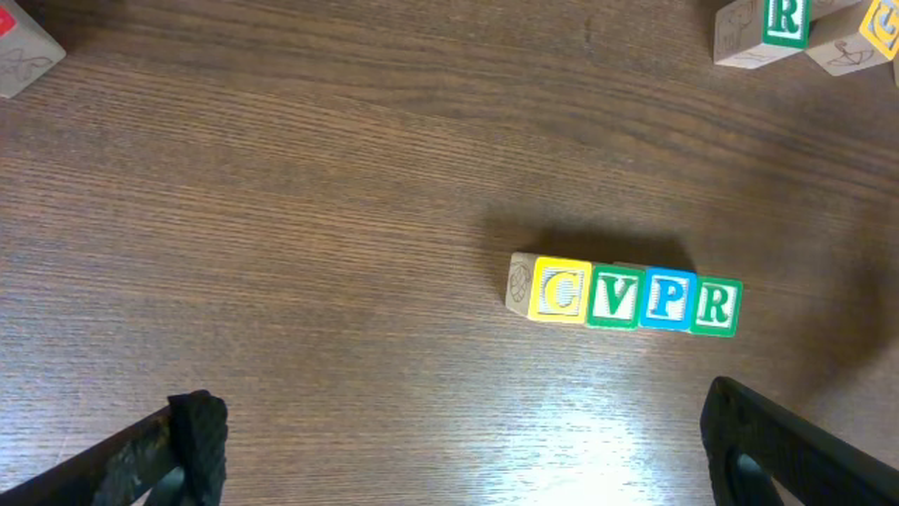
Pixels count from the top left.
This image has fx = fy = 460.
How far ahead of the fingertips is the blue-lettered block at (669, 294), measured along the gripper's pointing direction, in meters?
0.125 m
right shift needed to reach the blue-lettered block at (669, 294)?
Yes
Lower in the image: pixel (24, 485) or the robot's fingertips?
Pixel (24, 485)
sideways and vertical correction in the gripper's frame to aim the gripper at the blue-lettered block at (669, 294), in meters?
Right 0.110 m and down 0.046 m
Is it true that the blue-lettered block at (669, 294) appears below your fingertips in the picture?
No
